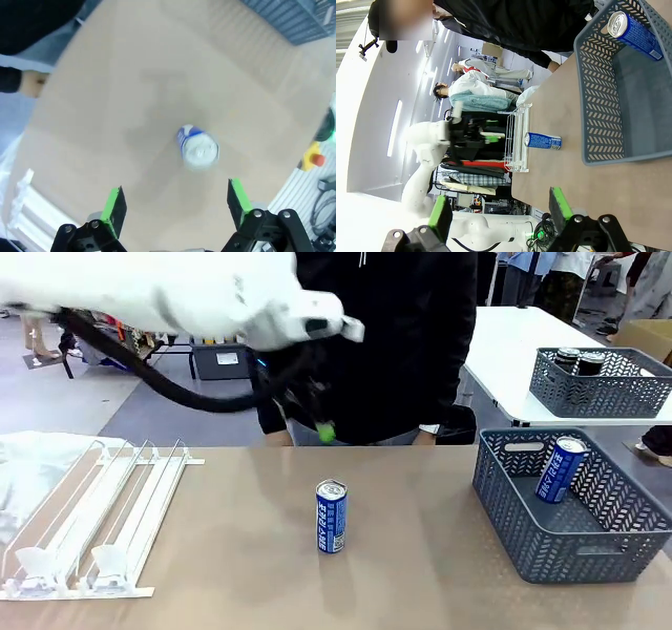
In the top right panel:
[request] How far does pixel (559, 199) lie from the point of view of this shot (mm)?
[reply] Approximately 118 millimetres.
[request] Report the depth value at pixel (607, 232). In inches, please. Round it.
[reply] The depth is 3 inches.
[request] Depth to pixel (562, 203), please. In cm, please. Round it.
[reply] It's 11 centimetres away.
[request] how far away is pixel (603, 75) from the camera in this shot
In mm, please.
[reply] It's roughly 397 millimetres from the lens.
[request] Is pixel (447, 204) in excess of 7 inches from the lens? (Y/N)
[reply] N
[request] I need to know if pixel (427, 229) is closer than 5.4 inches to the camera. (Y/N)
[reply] Y
